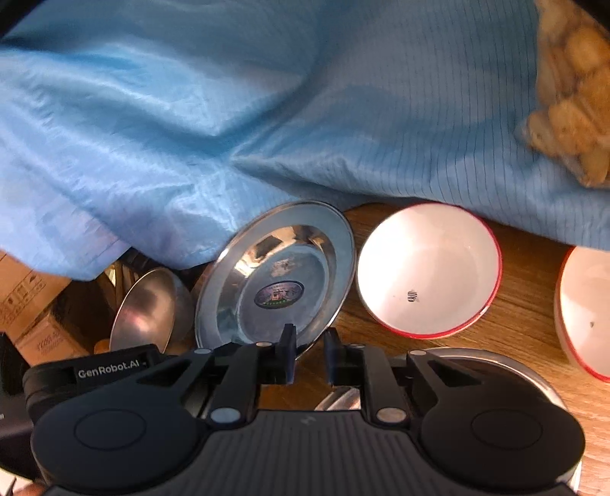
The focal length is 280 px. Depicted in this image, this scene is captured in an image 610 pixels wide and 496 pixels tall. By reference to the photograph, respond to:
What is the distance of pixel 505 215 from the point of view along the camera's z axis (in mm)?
117

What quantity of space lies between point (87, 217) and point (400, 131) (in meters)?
0.267

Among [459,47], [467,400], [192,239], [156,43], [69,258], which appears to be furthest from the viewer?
[192,239]

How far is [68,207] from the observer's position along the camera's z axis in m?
0.184

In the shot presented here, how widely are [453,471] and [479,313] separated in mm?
106

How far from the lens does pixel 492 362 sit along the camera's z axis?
0.359ft

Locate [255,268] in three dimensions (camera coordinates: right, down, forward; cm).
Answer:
(-4.7, 0.6, 24.5)

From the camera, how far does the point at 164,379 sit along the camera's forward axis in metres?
0.072

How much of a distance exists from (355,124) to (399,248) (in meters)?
0.090

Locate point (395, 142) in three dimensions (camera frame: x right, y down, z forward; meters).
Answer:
(0.054, -0.073, 0.160)

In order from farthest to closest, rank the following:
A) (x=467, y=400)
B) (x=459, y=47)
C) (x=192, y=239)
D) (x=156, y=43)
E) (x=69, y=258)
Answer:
1. (x=192, y=239)
2. (x=69, y=258)
3. (x=156, y=43)
4. (x=459, y=47)
5. (x=467, y=400)

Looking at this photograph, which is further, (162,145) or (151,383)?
(162,145)

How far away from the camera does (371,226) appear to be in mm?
224

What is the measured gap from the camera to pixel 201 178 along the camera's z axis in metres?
0.261

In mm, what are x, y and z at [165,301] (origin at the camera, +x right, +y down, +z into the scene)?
(-138, 40, 248)

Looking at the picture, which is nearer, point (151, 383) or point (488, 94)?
point (151, 383)

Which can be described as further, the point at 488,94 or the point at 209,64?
the point at 209,64

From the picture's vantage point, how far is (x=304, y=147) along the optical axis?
0.202m

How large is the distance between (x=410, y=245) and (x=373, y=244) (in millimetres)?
24

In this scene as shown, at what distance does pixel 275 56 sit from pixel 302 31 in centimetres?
2.9

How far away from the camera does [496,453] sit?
0.119ft

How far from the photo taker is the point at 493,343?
138 mm
